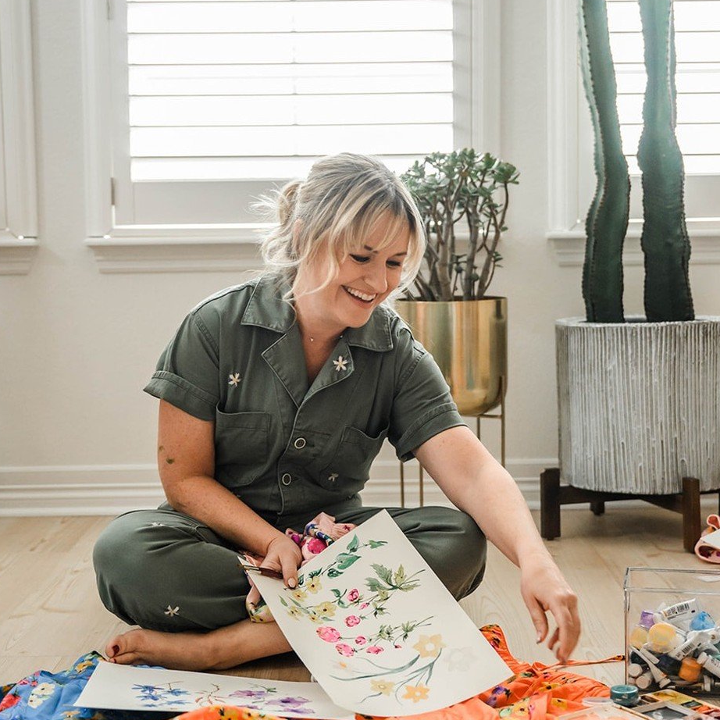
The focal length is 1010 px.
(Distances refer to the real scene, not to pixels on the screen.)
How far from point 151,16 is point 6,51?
36 cm

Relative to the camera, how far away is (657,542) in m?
2.24

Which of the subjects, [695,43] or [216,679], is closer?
[216,679]

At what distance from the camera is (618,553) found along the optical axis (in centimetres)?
214

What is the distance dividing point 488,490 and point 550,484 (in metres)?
0.86

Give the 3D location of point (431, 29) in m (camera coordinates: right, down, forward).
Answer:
(0.18, -0.81, 2.49)

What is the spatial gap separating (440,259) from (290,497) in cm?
84

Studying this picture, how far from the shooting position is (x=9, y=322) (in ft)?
8.36

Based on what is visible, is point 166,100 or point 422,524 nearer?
point 422,524

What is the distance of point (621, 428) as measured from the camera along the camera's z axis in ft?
7.20

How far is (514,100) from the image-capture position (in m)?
2.51

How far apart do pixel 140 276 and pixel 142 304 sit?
0.07 meters

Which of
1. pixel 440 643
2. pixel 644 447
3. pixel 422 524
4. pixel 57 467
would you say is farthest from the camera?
pixel 57 467

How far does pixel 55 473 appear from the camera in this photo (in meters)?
2.57

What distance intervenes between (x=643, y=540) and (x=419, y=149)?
1084 millimetres

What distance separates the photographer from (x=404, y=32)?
2489 mm

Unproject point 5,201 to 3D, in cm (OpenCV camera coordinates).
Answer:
(-87, -39, 250)

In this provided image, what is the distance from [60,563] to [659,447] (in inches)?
51.2

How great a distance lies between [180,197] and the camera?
2518 millimetres

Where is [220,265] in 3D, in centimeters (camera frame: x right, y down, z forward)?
(-35, -24, 255)

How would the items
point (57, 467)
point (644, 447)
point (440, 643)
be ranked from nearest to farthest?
point (440, 643), point (644, 447), point (57, 467)

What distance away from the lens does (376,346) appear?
1622 millimetres
